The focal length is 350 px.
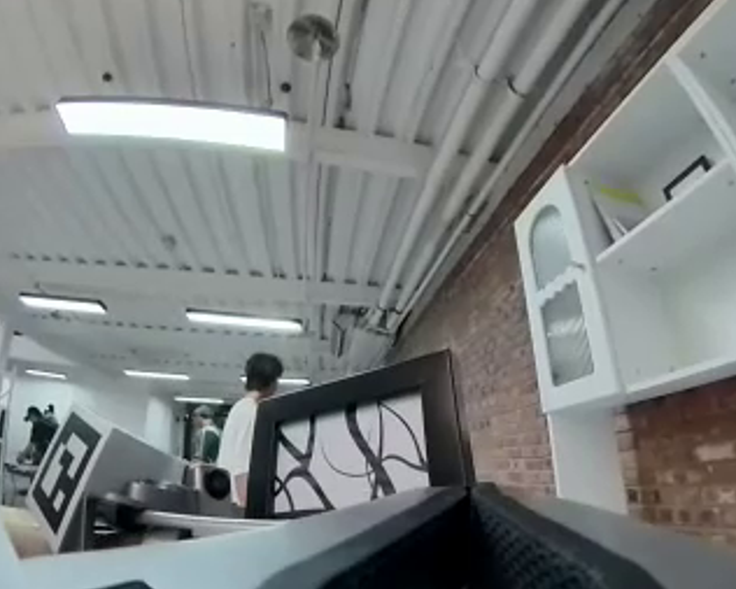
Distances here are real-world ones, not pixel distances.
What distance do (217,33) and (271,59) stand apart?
24.4 cm

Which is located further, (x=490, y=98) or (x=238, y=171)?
(x=238, y=171)

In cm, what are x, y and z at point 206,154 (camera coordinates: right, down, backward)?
(-95.1, -78.7, -198.7)

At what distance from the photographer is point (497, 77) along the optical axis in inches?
49.74

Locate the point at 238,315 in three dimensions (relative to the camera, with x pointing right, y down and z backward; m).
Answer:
(-1.263, 0.195, -3.507)

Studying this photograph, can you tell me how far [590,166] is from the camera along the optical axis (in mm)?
733

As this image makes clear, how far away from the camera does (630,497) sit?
668mm

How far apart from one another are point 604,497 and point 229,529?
88.5 centimetres

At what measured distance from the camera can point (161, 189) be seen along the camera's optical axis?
2253 mm

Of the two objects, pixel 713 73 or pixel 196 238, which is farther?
pixel 196 238

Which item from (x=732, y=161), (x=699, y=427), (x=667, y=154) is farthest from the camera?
(x=667, y=154)

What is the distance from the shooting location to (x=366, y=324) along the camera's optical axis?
3419mm

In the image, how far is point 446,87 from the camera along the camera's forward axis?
1.415 m

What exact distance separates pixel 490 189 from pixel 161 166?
76.02 inches

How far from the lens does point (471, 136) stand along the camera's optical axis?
1554 millimetres

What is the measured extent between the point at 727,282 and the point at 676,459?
1.426ft

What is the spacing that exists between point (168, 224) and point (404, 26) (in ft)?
7.072

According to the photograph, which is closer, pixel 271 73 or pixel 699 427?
pixel 699 427

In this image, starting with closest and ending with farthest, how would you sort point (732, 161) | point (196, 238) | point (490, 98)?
1. point (732, 161)
2. point (490, 98)
3. point (196, 238)

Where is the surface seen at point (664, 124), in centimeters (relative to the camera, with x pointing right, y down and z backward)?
(66.6, -42.5, -58.9)

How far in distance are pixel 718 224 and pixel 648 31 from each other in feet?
2.662

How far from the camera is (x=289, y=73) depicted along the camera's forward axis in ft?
4.761

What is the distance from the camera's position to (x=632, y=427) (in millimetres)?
698
